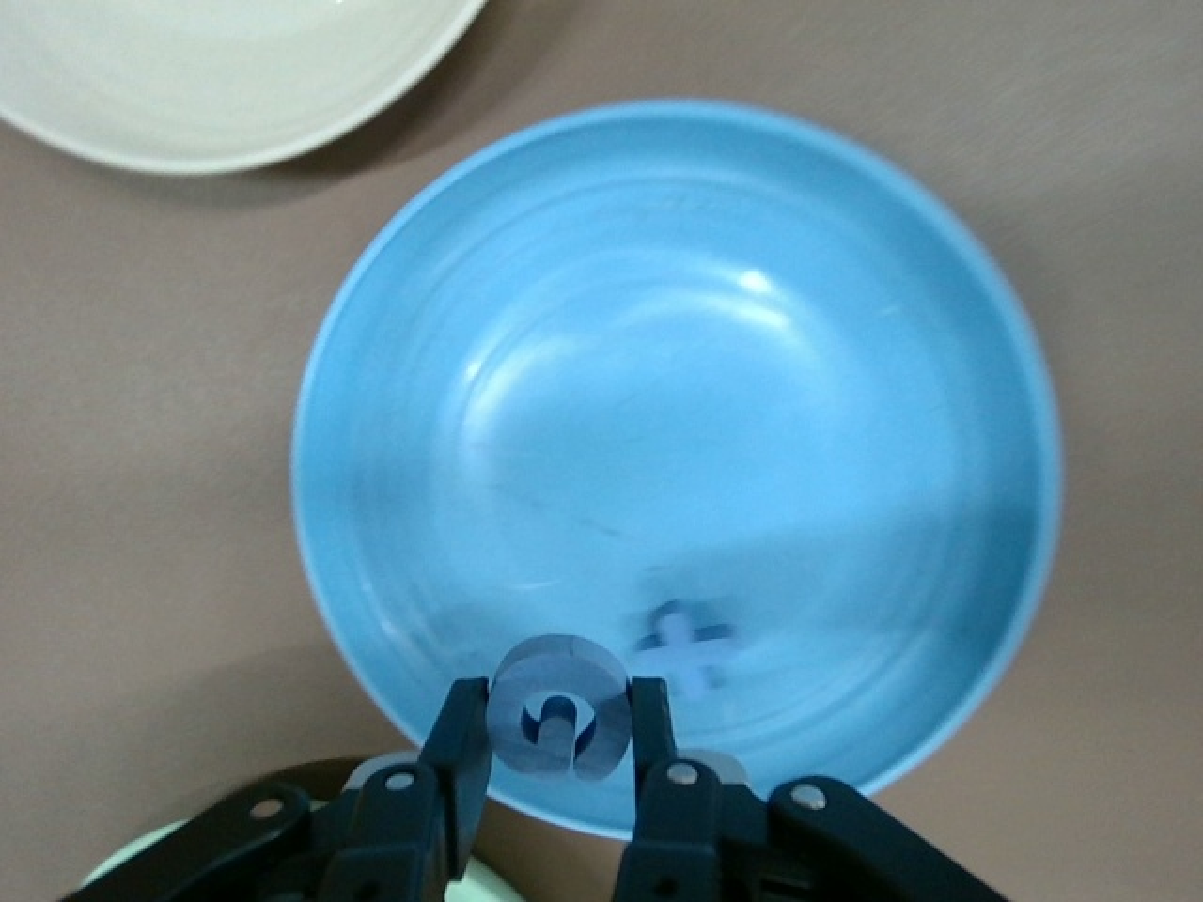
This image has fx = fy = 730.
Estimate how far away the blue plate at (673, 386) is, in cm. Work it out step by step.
True size ≈ 19.3 cm
Opposite edges: (306, 381), (1058, 496)
Size in the image = √((1058 - 306)² + (496 - 381)²) = 761 px
Distance = focal length × true size / size in the image = 730 × 19.3 / 761 = 18.5 cm
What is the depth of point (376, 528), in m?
0.211
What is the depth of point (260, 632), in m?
0.238
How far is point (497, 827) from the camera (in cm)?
24.3
